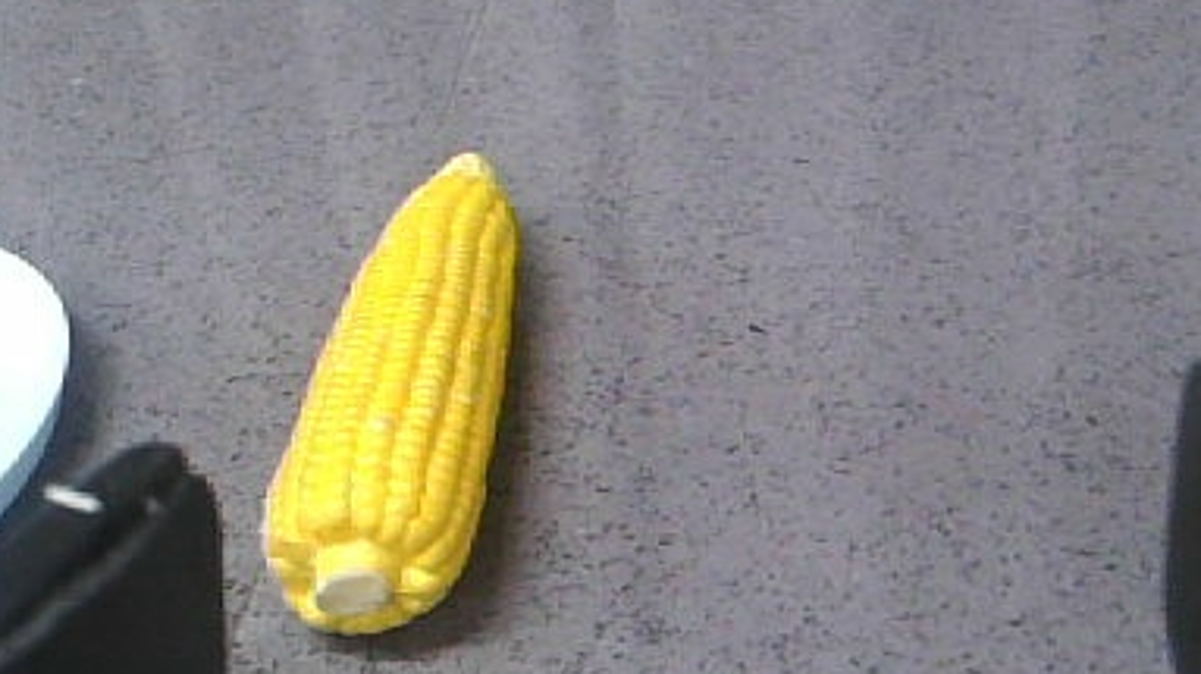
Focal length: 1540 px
The width across the corn at [374, 503] works out to two inches.
